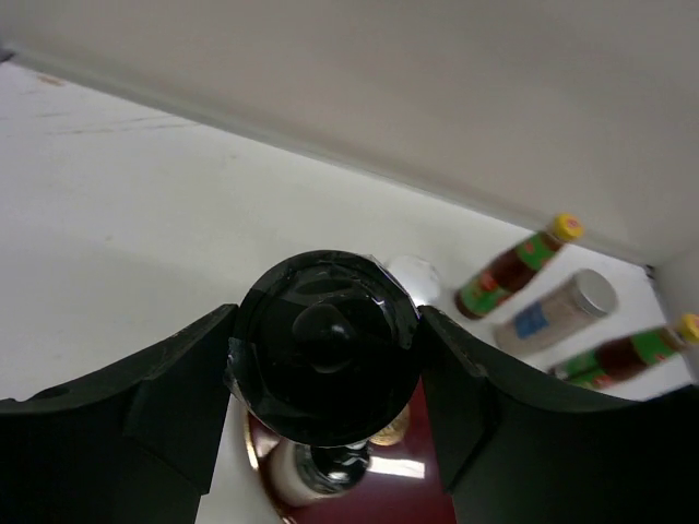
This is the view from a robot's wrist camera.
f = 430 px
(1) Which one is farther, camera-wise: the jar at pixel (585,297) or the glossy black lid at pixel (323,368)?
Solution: The jar is further away.
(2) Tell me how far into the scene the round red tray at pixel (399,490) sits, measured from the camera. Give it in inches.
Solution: The camera is 16.7 in from the round red tray at pixel (399,490).
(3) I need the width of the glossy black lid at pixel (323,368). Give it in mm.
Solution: Somewhere near 56 mm.
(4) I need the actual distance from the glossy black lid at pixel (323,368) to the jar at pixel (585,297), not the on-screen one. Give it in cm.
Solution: I'd say 43.9 cm.
